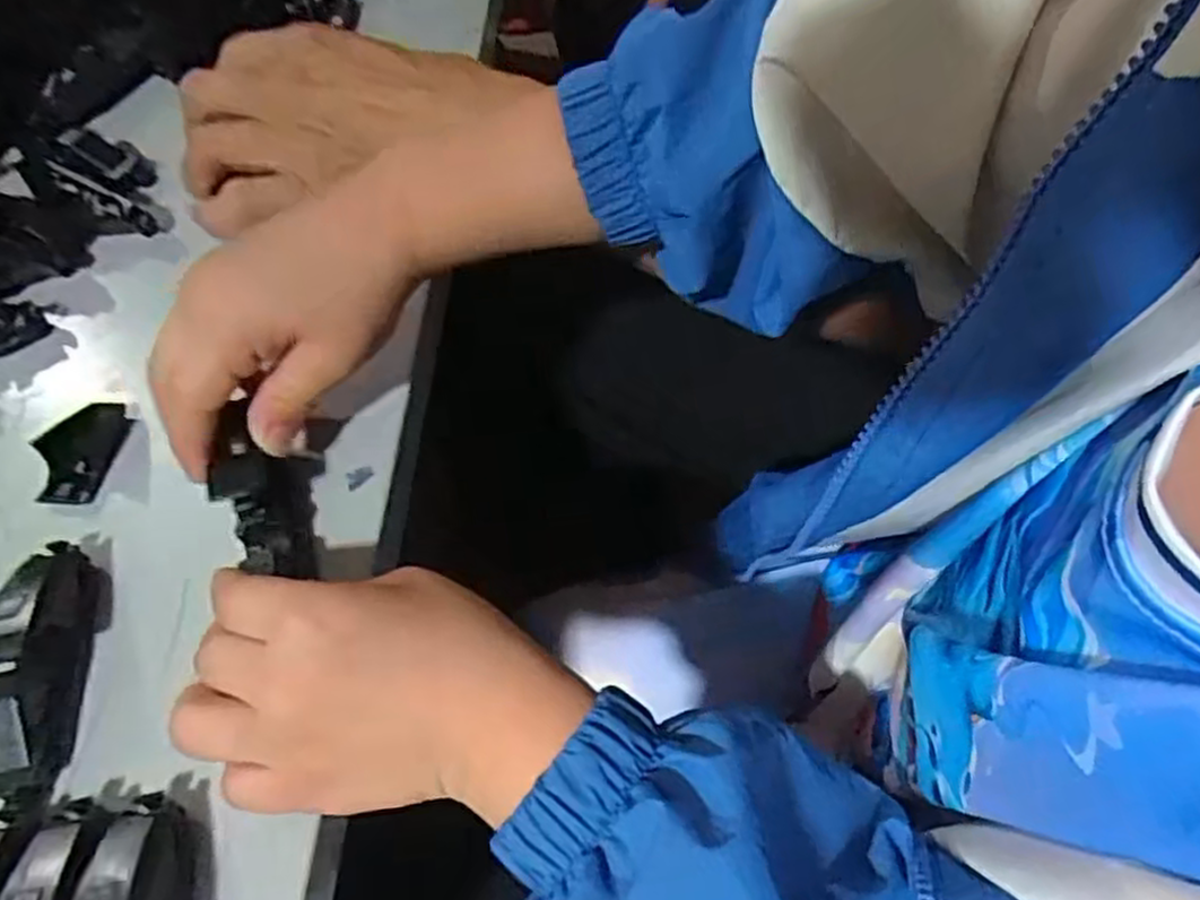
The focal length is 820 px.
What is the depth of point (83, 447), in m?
0.285
